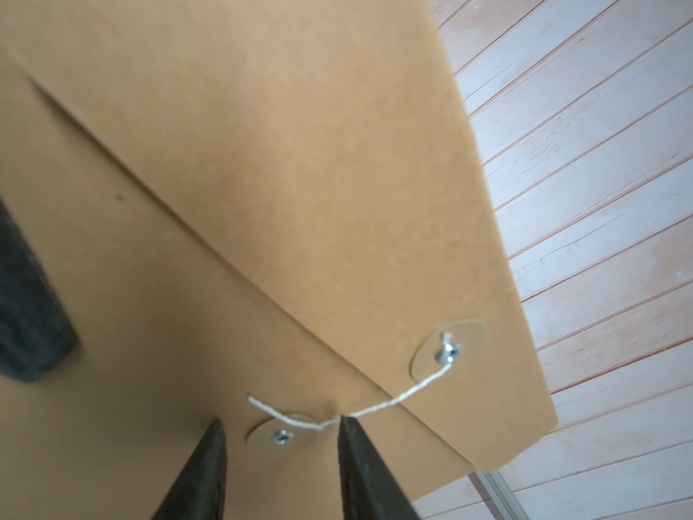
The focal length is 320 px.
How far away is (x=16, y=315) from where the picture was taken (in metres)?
0.05

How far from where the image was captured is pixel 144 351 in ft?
0.21

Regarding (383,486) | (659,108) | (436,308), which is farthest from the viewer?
(659,108)

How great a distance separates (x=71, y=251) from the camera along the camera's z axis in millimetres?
52

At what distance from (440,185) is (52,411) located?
0.10m

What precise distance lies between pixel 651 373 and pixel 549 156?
336 mm

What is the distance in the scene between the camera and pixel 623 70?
54.4 cm

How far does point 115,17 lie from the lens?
40 mm

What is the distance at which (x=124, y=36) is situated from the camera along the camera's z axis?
0.136ft

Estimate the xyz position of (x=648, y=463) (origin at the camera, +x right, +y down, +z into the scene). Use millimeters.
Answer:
(438, 282, 571)

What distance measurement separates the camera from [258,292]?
0.214ft

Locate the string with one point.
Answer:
(391, 402)

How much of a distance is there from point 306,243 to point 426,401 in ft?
0.26

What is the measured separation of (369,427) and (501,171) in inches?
22.31

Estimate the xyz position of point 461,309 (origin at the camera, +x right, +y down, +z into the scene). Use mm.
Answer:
(31, 13, 96)

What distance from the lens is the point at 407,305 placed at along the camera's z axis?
86 mm

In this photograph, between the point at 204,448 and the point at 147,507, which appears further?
the point at 147,507

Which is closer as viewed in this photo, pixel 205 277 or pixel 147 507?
pixel 205 277
